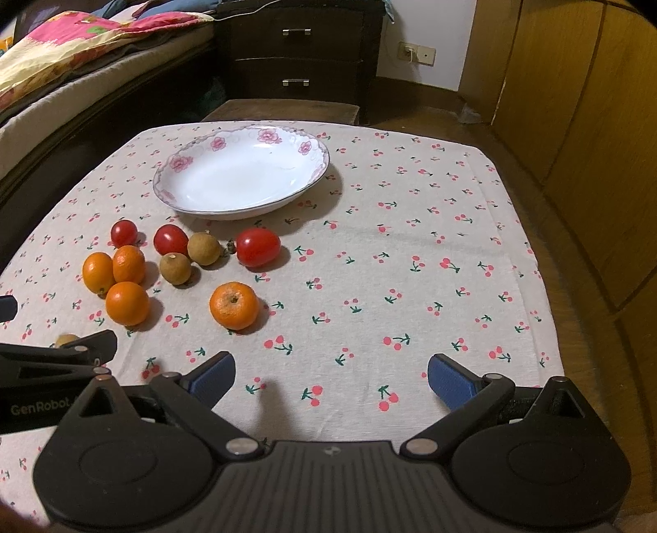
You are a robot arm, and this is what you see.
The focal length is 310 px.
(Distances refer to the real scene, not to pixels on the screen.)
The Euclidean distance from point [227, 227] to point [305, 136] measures 15.0 centimetres.
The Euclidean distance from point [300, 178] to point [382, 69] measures 128.5 centimetres.
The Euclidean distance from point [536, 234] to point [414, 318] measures 74.0 centimetres.
